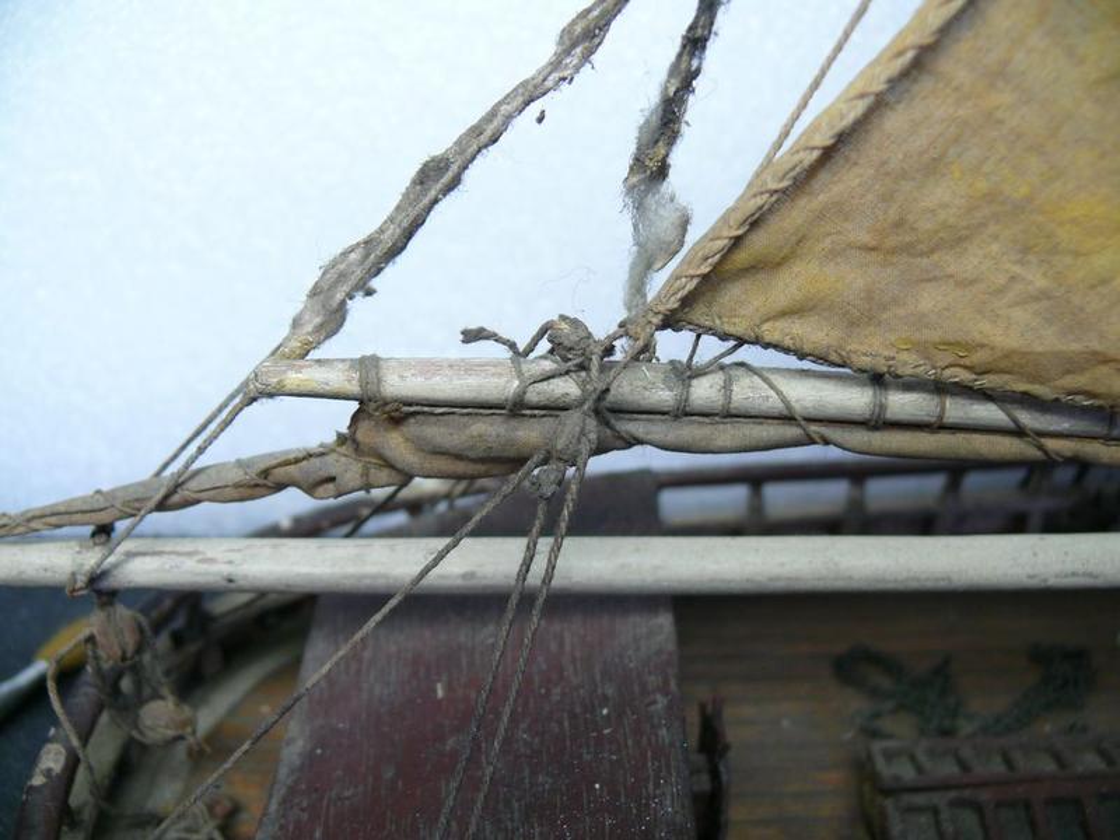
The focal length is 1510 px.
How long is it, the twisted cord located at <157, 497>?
39 mm
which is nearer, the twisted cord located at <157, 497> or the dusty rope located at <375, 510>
the twisted cord
